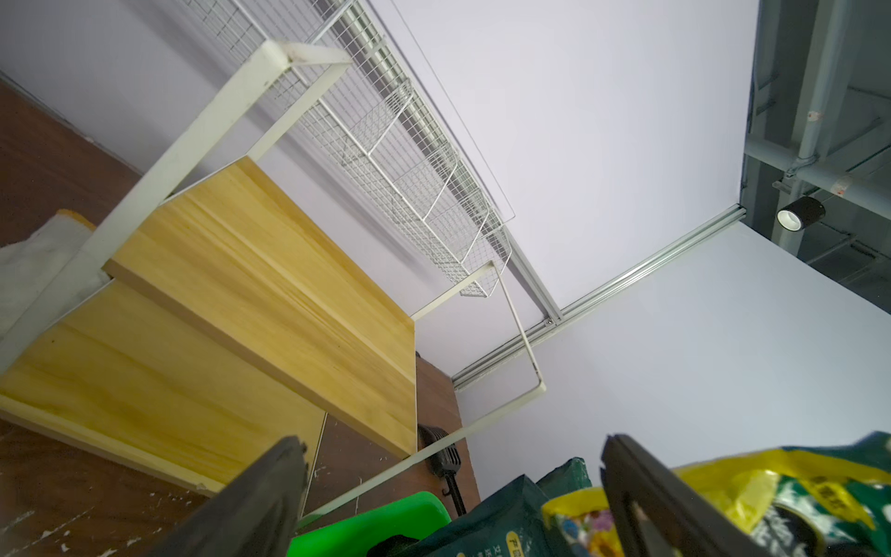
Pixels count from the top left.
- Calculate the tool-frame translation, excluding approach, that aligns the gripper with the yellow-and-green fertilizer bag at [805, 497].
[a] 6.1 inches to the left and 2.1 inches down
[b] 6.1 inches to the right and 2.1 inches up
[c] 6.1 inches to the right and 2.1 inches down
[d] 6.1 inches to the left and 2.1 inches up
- [c] 6.1 inches to the right and 2.1 inches down
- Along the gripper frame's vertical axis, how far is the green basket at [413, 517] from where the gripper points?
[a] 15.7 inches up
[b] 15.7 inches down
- [b] 15.7 inches down
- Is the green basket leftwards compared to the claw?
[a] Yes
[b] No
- [a] Yes
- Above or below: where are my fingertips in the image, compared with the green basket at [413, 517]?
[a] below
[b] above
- [b] above
